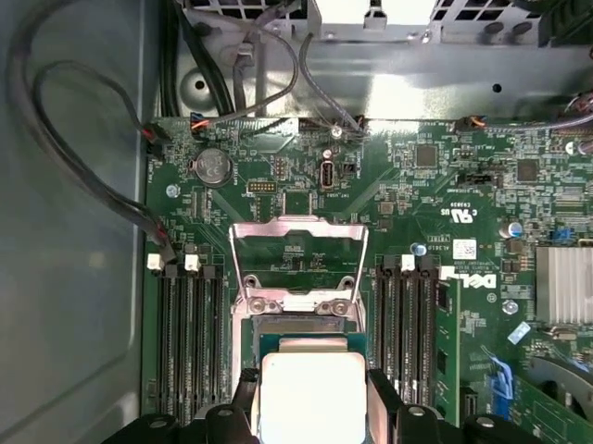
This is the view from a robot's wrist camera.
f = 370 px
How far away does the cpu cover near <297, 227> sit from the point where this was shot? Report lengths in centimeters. ~16.2 centimetres.
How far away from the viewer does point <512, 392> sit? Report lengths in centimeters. ~19.2 centimetres.
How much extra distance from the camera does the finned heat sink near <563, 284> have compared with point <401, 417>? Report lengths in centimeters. ~9.5 centimetres.
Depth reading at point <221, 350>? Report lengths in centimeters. ~20.9 centimetres.
